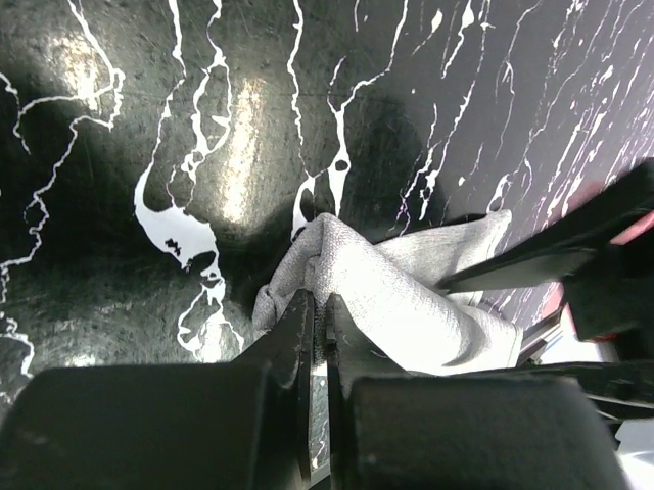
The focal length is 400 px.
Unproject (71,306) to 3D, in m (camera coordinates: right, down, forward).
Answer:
(-0.068, 0.015, 0.103)

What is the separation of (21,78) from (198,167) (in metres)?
0.04

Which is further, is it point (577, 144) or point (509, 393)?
point (577, 144)

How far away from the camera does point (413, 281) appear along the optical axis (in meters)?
0.19

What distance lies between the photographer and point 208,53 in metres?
0.10

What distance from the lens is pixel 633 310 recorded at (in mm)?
197

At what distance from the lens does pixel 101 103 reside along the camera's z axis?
0.09 metres

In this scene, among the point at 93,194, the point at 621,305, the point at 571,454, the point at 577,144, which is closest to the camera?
the point at 571,454

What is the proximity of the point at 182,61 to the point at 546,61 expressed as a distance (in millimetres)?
214

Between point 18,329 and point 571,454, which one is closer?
point 571,454

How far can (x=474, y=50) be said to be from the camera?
0.571 ft

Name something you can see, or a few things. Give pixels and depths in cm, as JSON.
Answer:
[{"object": "napkin", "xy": [409, 296], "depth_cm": 18.1}]

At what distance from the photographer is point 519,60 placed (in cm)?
20.4

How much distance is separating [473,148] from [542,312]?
427 mm

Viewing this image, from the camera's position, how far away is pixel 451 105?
18.0 centimetres

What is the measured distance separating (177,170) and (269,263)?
51 millimetres

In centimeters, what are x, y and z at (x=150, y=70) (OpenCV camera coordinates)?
(-4.1, -4.1, 9.2)

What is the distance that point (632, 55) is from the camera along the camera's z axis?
0.32m
